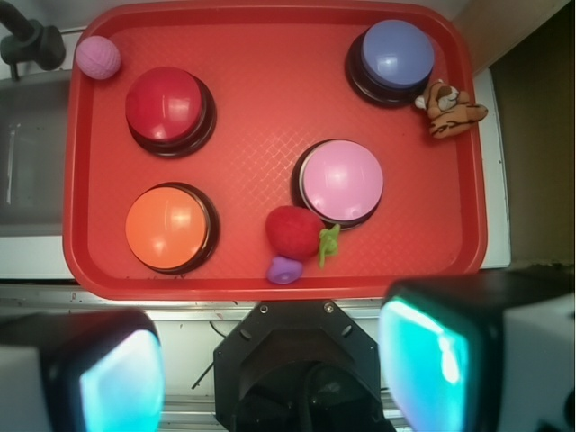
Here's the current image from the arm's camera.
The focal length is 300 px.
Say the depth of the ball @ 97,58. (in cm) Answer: Estimated at 26.2 cm.
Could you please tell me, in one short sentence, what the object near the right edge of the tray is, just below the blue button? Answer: It is a small toy tiger with orange-brown, white and black colouring.
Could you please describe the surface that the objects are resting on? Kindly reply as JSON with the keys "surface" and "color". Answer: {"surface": "tray", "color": "red"}
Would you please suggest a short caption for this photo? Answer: Colourful buttons and small toys on a tray
